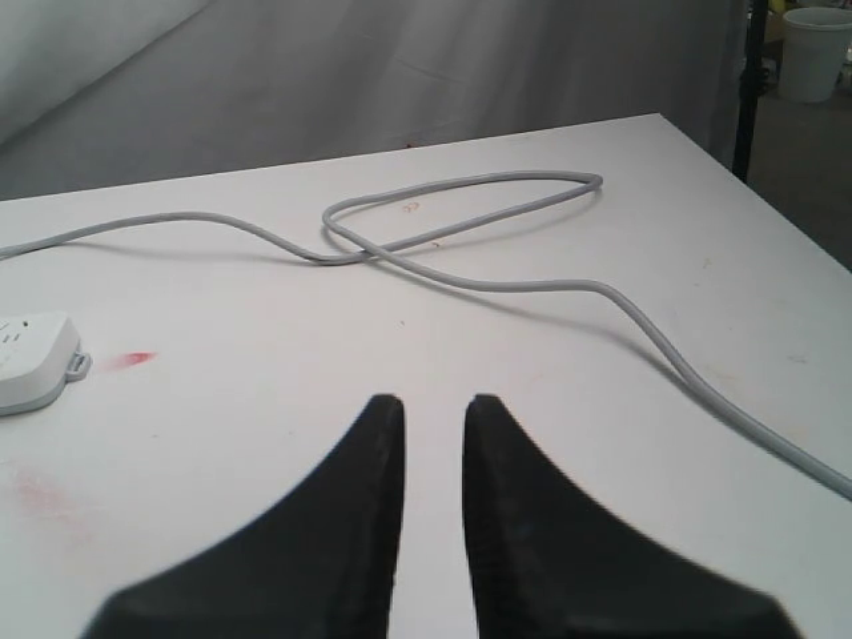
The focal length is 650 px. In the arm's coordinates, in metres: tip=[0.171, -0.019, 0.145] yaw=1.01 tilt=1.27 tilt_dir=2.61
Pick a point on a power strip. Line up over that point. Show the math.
Power strip: at (43, 358)
Where the gripper would land: below the picture
Offset right in the picture ≈ -0.238 m
Offset up in the picture ≈ 0.210 m
Picture right, in the arm's axes = (cos(yaw), sin(yaw)) = (cos(1.01), sin(1.01)) = (0.532, 0.847)
Picture up, in the arm's axes = (-sin(yaw), cos(yaw)) = (-0.847, 0.532)
Move = offset right × picture right + offset up × picture up = -0.238 × (0.532, 0.847) + 0.210 × (-0.847, 0.532) = (-0.304, -0.090) m
Goal = tip + move = (0.171, -0.019) + (-0.304, -0.090) = (-0.133, -0.109) m
Distance to move = √((-0.304)² + (-0.090)²) = 0.317 m
Lined up already (within 0.02 m)? 0.317 ≥ 0.02, so no
